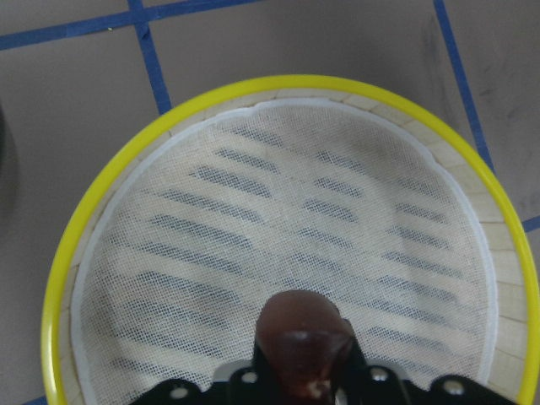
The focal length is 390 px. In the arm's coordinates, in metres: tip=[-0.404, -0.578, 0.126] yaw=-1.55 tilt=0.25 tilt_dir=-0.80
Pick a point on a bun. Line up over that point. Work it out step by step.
Bun: pixel (303, 333)
Where the gripper would land: (302, 343)
Offset right in the image ~ -0.008 m
Offset up in the image ~ 0.013 m
Image right, in the arm's axes = (cos(yaw), sin(yaw)) = (cos(-1.55), sin(-1.55)) = (0.021, -1.000)
Image up, in the arm's axes = (-sin(yaw), cos(yaw)) = (1.000, 0.021)
Move = offset right * image right + offset up * image up = -0.008 * (0.021, -1.000) + 0.013 * (1.000, 0.021) = (0.013, 0.008) m
New position = tip + move = (-0.404, -0.578) + (0.013, 0.008) = (-0.391, -0.570) m
Distance to move = sqrt(0.013**2 + 0.008**2) = 0.015 m
Already lined up (within 0.02 m)? 0.015 < 0.02, so yes
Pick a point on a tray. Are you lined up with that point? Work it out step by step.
Tray: pixel (67, 270)
Where the gripper would land: (302, 343)
Offset right in the image ~ -0.094 m
Offset up in the image ~ 0.031 m
Image right, in the arm's axes = (cos(yaw), sin(yaw)) = (cos(-1.55), sin(-1.55)) = (0.021, -1.000)
Image up, in the arm's axes = (-sin(yaw), cos(yaw)) = (1.000, 0.021)
Move = offset right * image right + offset up * image up = -0.094 * (0.021, -1.000) + 0.031 * (1.000, 0.021) = (0.029, 0.095) m
New position = tip + move = (-0.404, -0.578) + (0.029, 0.095) = (-0.375, -0.483) m
Distance to move = sqrt(0.029**2 + 0.095**2) = 0.099 m
Lined up (within 0.02 m)? 0.099 >= 0.02, so no
